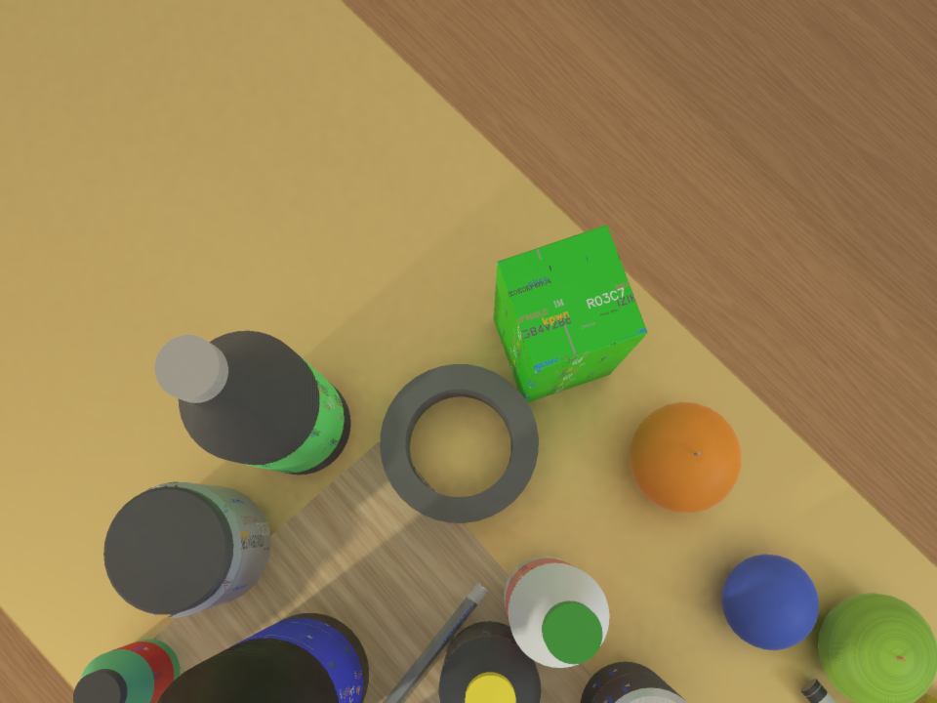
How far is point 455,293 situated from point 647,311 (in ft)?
0.485

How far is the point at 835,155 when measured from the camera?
1.478 m

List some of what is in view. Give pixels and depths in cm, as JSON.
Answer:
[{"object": "bottle", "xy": [255, 401], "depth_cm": 53.9}]

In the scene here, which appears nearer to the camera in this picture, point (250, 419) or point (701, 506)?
point (250, 419)

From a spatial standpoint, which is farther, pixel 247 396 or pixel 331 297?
pixel 331 297

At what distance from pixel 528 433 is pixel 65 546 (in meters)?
0.354

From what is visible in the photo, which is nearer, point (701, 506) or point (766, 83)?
point (701, 506)

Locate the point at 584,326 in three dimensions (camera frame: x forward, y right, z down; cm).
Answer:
(59.4, 6.8, -1.5)

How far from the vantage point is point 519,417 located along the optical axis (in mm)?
719

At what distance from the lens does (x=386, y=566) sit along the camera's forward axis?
2.462ft

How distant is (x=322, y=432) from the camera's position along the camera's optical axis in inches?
25.62

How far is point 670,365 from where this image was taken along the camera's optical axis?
0.772m

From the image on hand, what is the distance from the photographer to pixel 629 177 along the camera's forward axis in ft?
4.844

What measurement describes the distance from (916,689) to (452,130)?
0.520 metres

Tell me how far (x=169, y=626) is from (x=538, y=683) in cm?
28.3

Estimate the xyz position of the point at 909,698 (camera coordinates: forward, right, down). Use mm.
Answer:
(675, 292, 230)

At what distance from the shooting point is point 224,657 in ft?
1.691

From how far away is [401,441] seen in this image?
2.352 feet
